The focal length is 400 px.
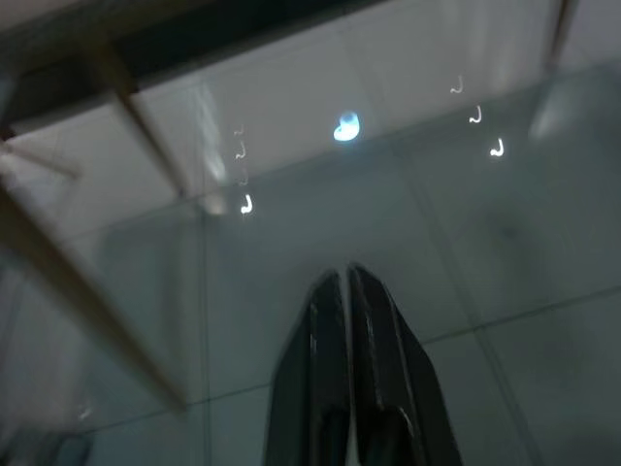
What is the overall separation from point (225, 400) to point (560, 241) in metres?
0.791

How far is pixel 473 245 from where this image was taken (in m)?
0.883

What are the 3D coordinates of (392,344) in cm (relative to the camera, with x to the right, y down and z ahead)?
(1.5, 2.2, 7.6)

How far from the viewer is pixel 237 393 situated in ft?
2.708

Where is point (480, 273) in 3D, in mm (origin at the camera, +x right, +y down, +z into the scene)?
(363, 90, 852)

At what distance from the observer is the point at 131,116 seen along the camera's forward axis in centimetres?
101.5

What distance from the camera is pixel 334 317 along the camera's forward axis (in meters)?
0.082

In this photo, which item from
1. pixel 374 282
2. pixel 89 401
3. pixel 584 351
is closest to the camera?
pixel 374 282

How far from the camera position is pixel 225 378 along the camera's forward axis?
0.841 meters

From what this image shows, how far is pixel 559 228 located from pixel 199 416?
87.1 cm

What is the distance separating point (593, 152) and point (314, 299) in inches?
42.61

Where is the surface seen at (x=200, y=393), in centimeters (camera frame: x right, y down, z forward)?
(-23.8, 34.3, 83.7)

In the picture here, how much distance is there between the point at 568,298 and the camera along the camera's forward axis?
811mm

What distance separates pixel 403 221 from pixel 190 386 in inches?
23.98

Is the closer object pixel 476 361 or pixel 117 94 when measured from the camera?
pixel 476 361

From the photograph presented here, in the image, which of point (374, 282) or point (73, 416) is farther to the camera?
point (73, 416)

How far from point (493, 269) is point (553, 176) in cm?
28.0

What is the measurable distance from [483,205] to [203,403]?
767mm

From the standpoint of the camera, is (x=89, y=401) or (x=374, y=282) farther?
(x=89, y=401)

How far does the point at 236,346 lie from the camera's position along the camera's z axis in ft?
2.870

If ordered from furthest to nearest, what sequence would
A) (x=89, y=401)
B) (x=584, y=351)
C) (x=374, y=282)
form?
(x=89, y=401), (x=584, y=351), (x=374, y=282)

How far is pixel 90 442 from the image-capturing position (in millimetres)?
850

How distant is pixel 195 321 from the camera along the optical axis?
93.9 centimetres
